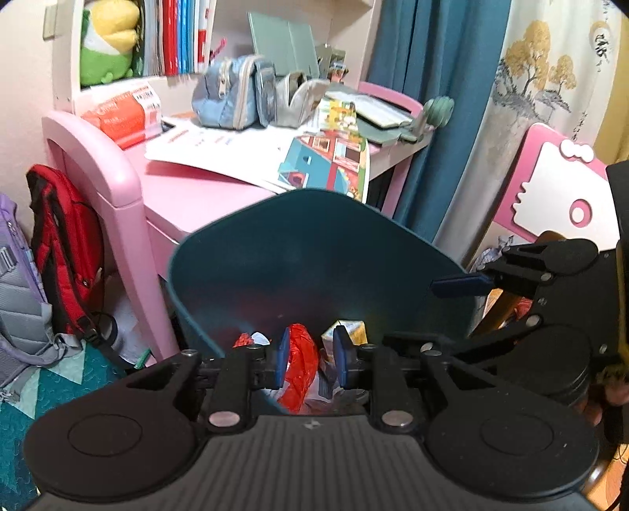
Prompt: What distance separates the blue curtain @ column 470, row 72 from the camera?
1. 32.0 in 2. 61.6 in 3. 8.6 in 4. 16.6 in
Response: 1

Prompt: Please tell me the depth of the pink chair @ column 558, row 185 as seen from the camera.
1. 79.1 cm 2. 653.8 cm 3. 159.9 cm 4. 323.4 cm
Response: 1

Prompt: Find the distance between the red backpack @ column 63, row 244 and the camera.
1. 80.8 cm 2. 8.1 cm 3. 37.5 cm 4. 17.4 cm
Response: 3

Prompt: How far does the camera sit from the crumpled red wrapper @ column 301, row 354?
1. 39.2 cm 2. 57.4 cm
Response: 1

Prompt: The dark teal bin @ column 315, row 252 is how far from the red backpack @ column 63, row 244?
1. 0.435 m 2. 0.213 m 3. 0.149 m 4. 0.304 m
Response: 1

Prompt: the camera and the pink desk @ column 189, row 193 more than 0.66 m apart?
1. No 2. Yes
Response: 1

